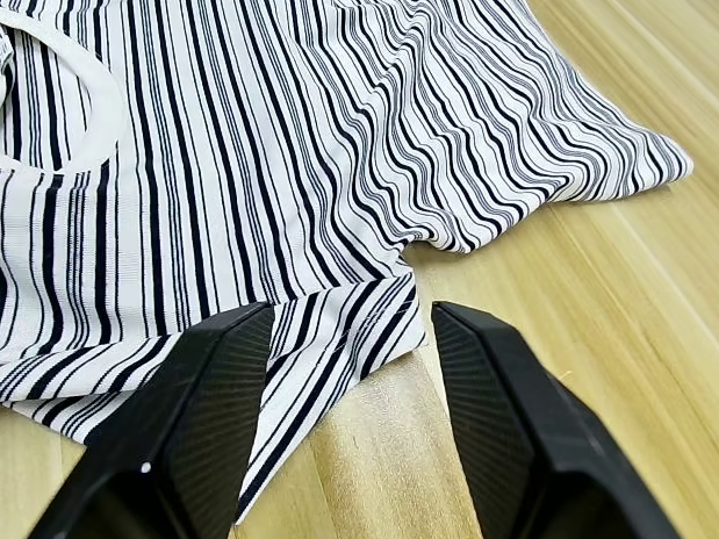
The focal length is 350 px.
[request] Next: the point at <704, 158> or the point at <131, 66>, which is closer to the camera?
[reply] point at <131, 66>
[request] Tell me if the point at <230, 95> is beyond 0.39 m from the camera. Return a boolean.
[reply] False
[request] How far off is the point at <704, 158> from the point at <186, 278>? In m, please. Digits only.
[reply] 0.374
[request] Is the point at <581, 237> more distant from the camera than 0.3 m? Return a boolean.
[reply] False
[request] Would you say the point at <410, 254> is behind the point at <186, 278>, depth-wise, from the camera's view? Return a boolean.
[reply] True
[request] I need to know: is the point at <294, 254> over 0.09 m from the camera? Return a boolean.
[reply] True
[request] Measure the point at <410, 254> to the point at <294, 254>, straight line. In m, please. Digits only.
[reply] 0.061
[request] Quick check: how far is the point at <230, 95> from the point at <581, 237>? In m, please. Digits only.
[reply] 0.223
